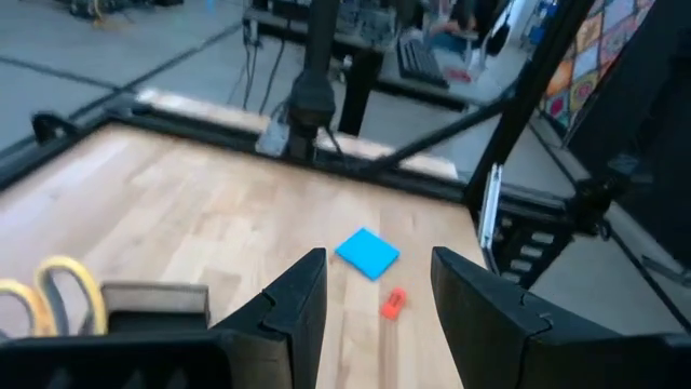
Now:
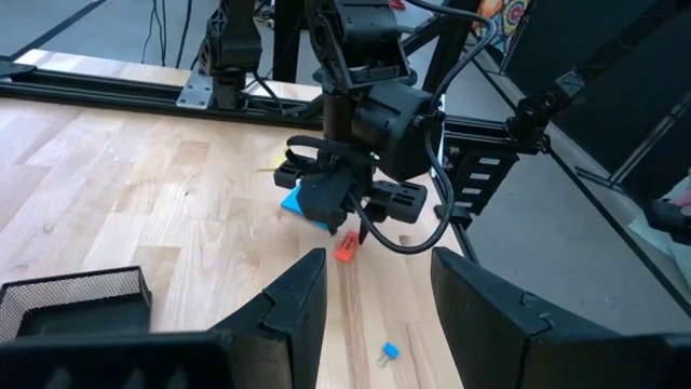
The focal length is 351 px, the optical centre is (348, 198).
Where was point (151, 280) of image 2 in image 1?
[213, 301]
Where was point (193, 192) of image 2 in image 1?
[259, 228]
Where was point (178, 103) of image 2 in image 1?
[256, 147]
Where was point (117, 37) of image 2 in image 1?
[207, 78]
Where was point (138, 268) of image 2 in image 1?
[206, 288]
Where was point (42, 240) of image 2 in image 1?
[132, 250]
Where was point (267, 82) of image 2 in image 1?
[335, 137]
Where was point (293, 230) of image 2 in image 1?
[342, 277]
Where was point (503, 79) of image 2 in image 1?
[565, 154]
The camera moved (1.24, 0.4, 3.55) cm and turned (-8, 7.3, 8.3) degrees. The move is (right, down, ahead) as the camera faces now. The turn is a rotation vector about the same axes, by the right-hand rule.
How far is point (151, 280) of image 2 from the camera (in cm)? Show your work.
Match in image 1: (213, 301)
Lens distortion: small
With the camera's turn undone = (213, 301) rotated by (8, -7.3, -8.3) degrees = (178, 276)
Parallax in x = 178 - 151 = 27 px
Pixels from centre = 178 - 348 = -170 px
Depth = (focal length · move right - pixels from centre · move ahead) / parallax = (351 · 1.24 - (-170) · 3.55) / 27 = (435.24 - (-603.5)) / 27 = 1038.74 / 27 = 38.5 cm
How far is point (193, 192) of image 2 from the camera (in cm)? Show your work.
Match in image 1: (259, 228)
Lens distortion: small
With the camera's turn undone = (259, 228) rotated by (8, -7.3, -8.3) degrees = (212, 196)
Parallax in x = 212 - 193 = 19 px
Pixels from centre = 212 - 348 = -136 px
Depth = (focal length · move right - pixels from centre · move ahead) / parallax = (351 · 1.24 - (-136) · 3.55) / 19 = (435.24 - (-482.8)) / 19 = 918.04 / 19 = 48.3 cm
